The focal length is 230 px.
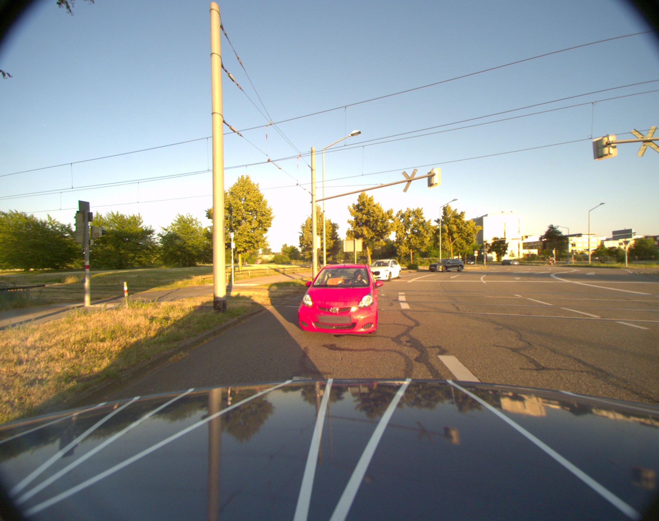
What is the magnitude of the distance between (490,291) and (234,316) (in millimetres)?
11120

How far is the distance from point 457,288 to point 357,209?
16.9m

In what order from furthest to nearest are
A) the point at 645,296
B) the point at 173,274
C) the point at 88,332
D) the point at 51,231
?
the point at 51,231 → the point at 173,274 → the point at 645,296 → the point at 88,332

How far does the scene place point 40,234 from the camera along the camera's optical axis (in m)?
33.2

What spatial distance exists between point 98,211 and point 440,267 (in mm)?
53035

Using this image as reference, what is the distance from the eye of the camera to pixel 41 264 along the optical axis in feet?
106

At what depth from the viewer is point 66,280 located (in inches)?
787

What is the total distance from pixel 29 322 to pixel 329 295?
29.4ft

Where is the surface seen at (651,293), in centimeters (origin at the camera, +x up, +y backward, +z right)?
(-121, -922, 1278)

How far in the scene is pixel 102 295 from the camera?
12.6 m

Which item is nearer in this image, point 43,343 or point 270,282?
point 43,343

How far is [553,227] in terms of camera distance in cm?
6427

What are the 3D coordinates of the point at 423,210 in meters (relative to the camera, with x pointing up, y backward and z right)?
(7.41, -32.82, 13.19)

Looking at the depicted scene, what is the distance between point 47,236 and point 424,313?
163ft

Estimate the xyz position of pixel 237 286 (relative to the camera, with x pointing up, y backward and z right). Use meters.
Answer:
(-1.57, -15.90, -6.42)

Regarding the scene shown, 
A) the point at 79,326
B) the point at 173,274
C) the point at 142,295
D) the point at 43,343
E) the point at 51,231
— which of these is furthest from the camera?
the point at 51,231

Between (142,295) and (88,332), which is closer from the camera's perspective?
(88,332)

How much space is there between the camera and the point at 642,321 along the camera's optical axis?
18.3 ft

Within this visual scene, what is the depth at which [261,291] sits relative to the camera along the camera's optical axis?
13.3 m

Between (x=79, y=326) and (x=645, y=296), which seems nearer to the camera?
(x=79, y=326)

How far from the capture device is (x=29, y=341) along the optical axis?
191 inches

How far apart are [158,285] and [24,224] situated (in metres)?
31.8

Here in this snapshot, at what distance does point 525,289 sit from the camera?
37.0 ft
